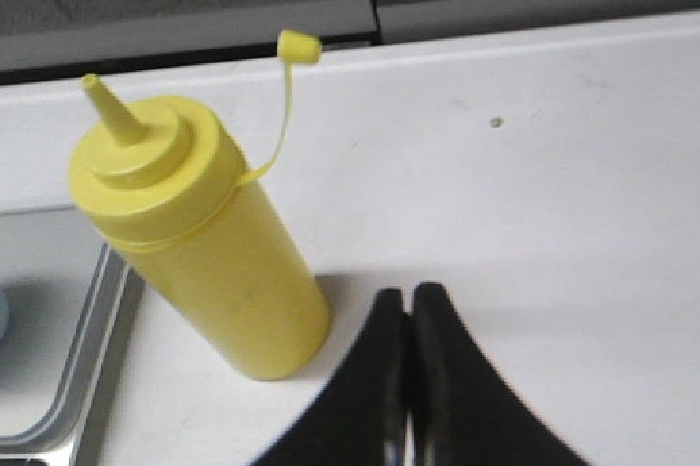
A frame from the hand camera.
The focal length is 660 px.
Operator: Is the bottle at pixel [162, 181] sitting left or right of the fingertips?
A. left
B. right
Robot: A
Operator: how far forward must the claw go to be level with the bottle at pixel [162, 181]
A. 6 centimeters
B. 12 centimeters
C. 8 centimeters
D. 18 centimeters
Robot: B
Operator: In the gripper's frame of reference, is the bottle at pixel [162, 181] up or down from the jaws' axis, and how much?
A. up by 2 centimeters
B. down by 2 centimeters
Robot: B
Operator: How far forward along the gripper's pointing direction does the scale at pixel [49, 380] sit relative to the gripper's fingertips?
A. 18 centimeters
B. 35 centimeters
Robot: A
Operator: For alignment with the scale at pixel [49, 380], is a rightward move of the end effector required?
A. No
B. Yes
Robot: A
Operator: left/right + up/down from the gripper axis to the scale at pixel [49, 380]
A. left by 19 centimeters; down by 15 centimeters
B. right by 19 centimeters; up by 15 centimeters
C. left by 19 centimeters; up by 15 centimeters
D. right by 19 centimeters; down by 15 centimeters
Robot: A
